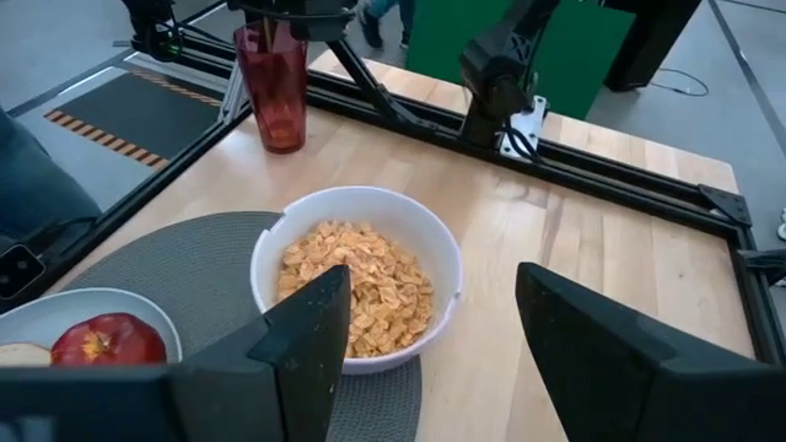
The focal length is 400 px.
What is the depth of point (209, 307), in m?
0.406
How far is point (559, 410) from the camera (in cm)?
8.5
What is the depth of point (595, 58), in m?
1.684
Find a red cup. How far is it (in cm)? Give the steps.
Position in the image: (272, 60)
Edge pixels: (246, 86), (305, 86)
Apparent span = 305 - 246 = 59 px
Real span ≈ 7.4 cm
Depth = focal length * real span / apparent span = 400 * 7.4 / 59 = 50.2 cm
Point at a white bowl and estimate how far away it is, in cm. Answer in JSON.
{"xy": [397, 215], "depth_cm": 41.8}
